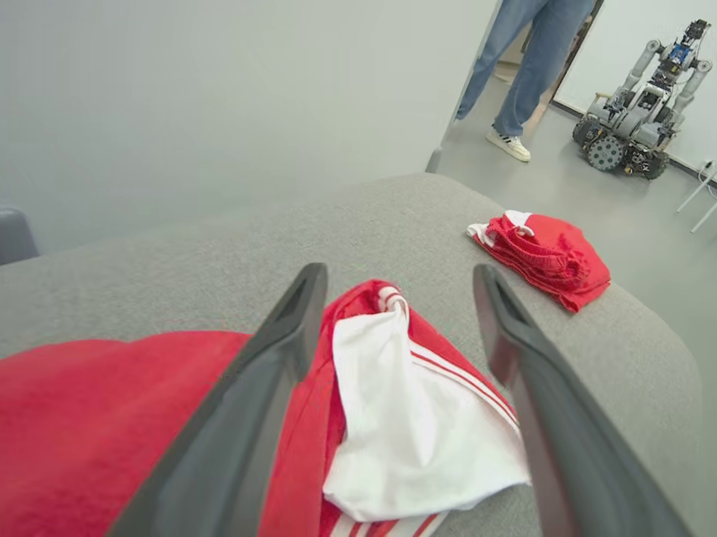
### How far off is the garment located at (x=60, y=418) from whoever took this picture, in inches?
I'd say 6.9 inches.

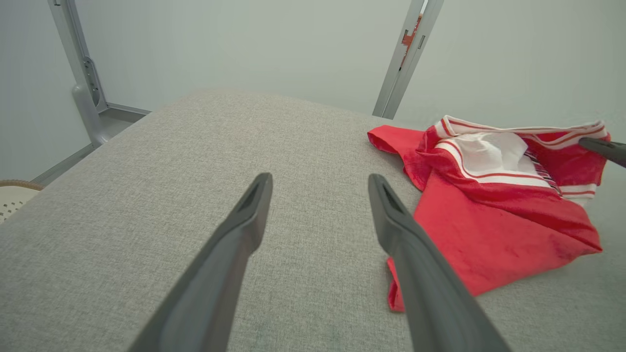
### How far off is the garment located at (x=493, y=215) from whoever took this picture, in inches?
I'd say 9.9 inches.

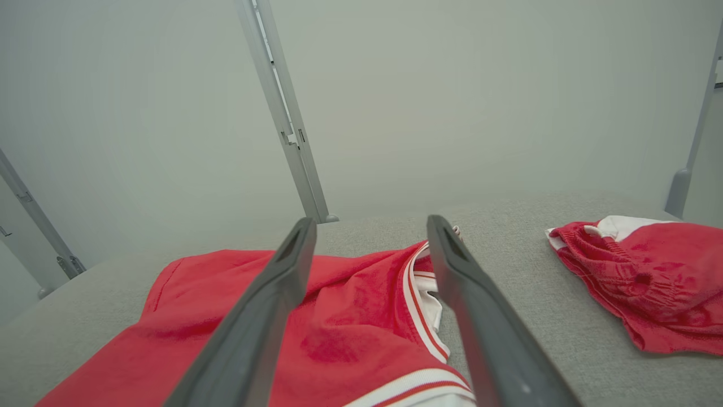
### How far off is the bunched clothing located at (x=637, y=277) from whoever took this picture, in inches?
I'd say 8.3 inches.

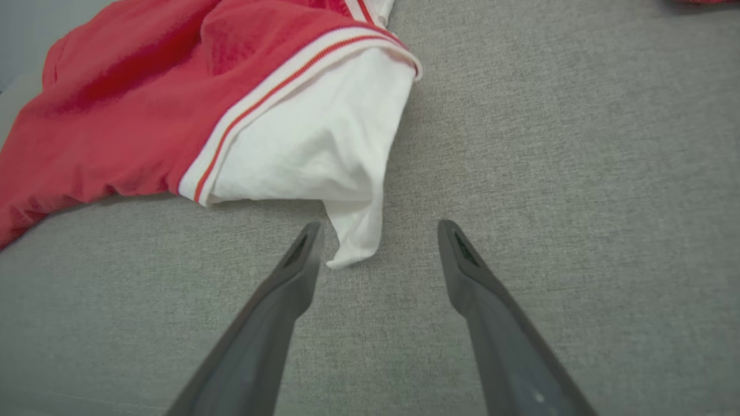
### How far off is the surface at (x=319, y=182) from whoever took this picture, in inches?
I'd say 4.2 inches.

